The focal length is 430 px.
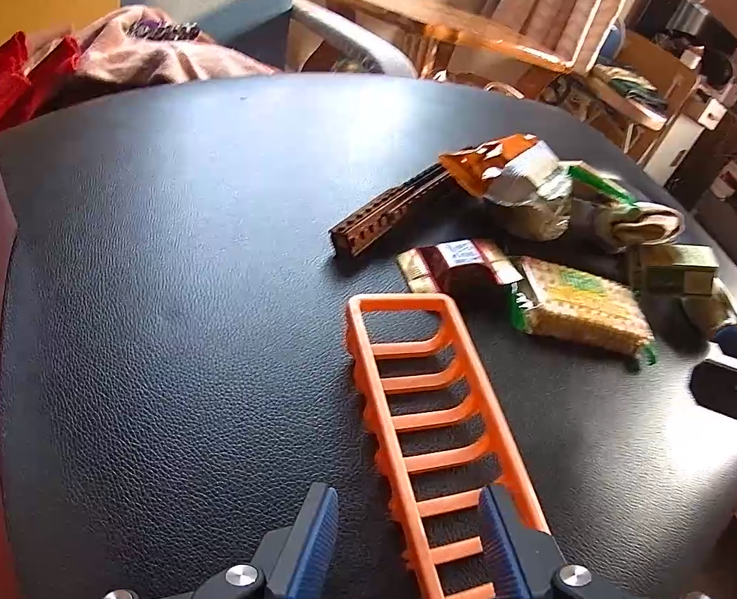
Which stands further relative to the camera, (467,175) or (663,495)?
(467,175)

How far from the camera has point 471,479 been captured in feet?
0.524

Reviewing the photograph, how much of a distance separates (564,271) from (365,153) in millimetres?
175

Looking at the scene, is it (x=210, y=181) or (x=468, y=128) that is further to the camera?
(x=468, y=128)

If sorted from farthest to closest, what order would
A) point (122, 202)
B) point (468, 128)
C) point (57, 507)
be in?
1. point (468, 128)
2. point (122, 202)
3. point (57, 507)

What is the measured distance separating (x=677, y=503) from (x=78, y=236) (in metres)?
0.373

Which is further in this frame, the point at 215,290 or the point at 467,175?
the point at 467,175

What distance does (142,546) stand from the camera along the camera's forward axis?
11.6 centimetres

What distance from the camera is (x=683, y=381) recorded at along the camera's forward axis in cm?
23.5

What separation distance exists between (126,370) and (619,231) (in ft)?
1.029

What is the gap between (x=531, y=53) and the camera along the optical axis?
87.8cm

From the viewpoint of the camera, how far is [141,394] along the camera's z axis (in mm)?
156

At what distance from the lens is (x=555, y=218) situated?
9.67 inches

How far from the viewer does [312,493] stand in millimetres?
105

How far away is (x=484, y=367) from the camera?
202 millimetres

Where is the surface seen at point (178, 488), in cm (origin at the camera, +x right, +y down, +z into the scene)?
(-7.1, 6.5, 13.4)

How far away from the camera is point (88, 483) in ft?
0.412

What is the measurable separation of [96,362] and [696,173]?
2.605 m

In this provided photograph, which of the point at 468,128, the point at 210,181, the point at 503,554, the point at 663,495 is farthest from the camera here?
the point at 468,128

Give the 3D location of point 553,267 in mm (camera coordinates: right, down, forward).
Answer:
(111, -23, 243)

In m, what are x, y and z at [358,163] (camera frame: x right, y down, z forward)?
(-0.009, -0.102, 0.309)

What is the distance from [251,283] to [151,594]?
14.7 centimetres

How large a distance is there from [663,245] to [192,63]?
1.793ft
